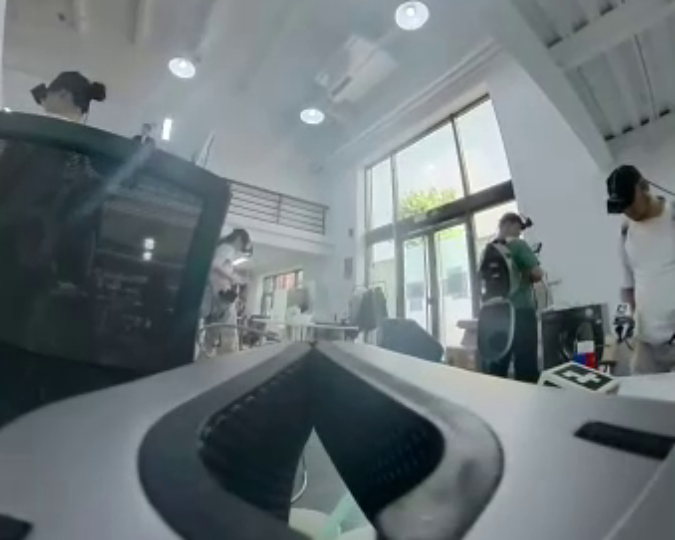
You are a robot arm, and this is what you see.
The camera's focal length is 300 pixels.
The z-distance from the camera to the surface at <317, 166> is 712 cm.
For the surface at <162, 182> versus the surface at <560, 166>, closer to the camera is the surface at <162, 182>.
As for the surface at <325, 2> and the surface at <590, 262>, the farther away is the surface at <325, 2>.
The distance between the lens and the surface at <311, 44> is 418 cm.
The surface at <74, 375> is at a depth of 37 cm.
